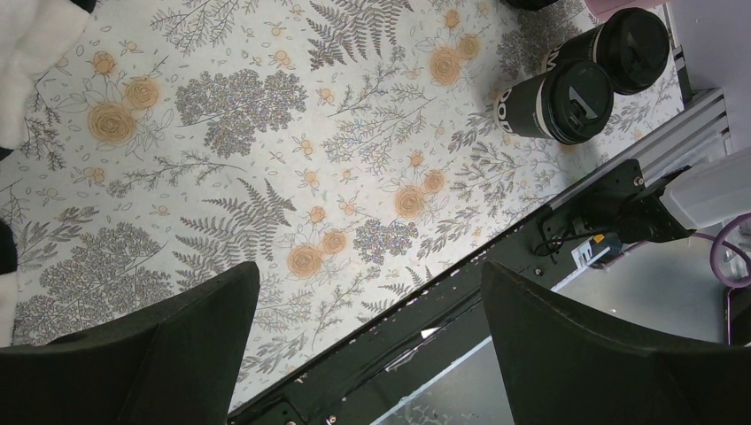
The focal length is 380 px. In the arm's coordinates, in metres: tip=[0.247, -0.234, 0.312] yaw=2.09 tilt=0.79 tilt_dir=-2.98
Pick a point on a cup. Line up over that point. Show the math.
Cup: at (556, 106)
Going straight down, the gripper lands at: (285, 196)
Error right in the picture ≈ 0.259 m
Error up in the picture ≈ 0.097 m
Picture right, in the arm's axes = (cos(yaw), sin(yaw)) = (cos(2.09), sin(2.09)) = (-0.496, 0.868)
Picture up, in the arm's axes = (-sin(yaw), cos(yaw)) = (-0.868, -0.496)
Move = error right × picture right + error up × picture up = 0.259 × (-0.496, 0.868) + 0.097 × (-0.868, -0.496) = (-0.213, 0.177) m
Goal = tip + move = (0.247, -0.234) + (-0.213, 0.177) = (0.034, -0.057) m
Length of the move = √((-0.213)² + 0.177²) = 0.277 m
Lined up before moving (within 0.02 m)? 0.277 ≥ 0.02, so no
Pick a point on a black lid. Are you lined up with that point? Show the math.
Black lid: at (634, 39)
Going straight down, the gripper lands at: (285, 196)
Error right in the picture ≈ 0.355 m
Error up in the picture ≈ 0.172 m
Picture right, in the arm's axes = (cos(yaw), sin(yaw)) = (cos(2.09), sin(2.09)) = (-0.496, 0.868)
Picture up, in the arm's axes = (-sin(yaw), cos(yaw)) = (-0.868, -0.496)
Move = error right × picture right + error up × picture up = 0.355 × (-0.496, 0.868) + 0.172 × (-0.868, -0.496) = (-0.325, 0.223) m
Goal = tip + move = (0.247, -0.234) + (-0.325, 0.223) = (-0.078, -0.011) m
Length of the move = √((-0.325)² + 0.223²) = 0.394 m
Lined up (within 0.02 m)? 0.394 ≥ 0.02, so no
